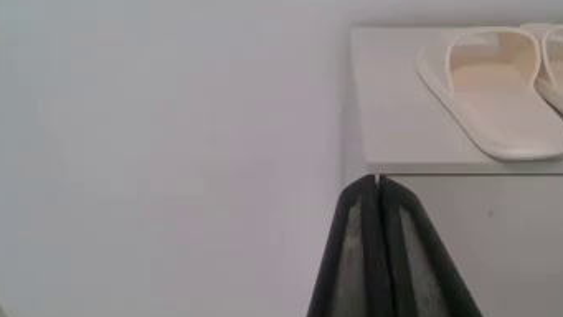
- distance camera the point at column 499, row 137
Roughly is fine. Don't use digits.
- Thirty-three centimetres.
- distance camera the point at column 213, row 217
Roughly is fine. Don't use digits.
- Sixty-eight centimetres.
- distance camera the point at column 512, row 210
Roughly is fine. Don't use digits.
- Thirty-five centimetres.
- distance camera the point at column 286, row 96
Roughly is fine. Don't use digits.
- Sixty centimetres.
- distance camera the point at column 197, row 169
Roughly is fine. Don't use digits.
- Sixty-five centimetres.
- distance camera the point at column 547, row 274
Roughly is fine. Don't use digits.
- Thirty-eight centimetres.
